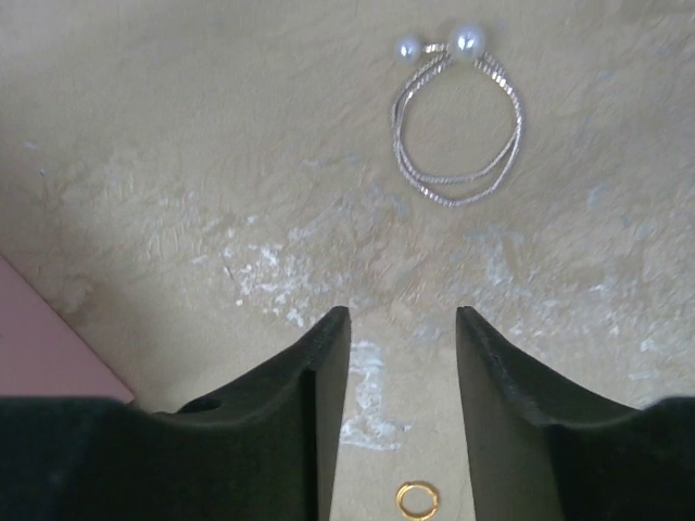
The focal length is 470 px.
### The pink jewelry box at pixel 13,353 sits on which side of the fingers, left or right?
left

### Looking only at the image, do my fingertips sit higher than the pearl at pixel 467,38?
no

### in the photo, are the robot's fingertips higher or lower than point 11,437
higher

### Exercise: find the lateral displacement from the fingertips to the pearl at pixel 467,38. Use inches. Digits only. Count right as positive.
+1.1

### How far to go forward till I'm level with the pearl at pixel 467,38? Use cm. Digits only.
11.7

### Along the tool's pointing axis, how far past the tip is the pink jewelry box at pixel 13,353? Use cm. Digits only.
1.4

